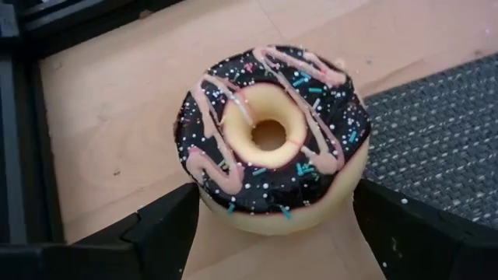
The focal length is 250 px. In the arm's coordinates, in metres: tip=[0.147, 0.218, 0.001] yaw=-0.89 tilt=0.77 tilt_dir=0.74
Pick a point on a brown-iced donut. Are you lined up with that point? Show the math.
Brown-iced donut: at (272, 140)
Where the gripper would land if lowered vertically: (274, 186)
Error right in the image ≈ 0.000 m
Error up in the image ≈ 0.016 m
Image right, in the arm's axes = (cos(yaw), sin(yaw)) = (cos(-0.89), sin(-0.89)) = (0.629, -0.777)
Image up, in the arm's axes = (-sin(yaw), cos(yaw)) = (0.777, 0.629)
Move = error right × image right + error up × image up = 0.000 × (0.629, -0.777) + 0.016 × (0.777, 0.629) = (0.012, 0.010) m
Target = tip + move = (0.147, 0.218) + (0.012, 0.010) = (0.159, 0.228) m
Distance to move = √(0.012² + 0.010²) = 0.016 m
Lined up (within 0.02 m)? 0.016 < 0.02, so yes
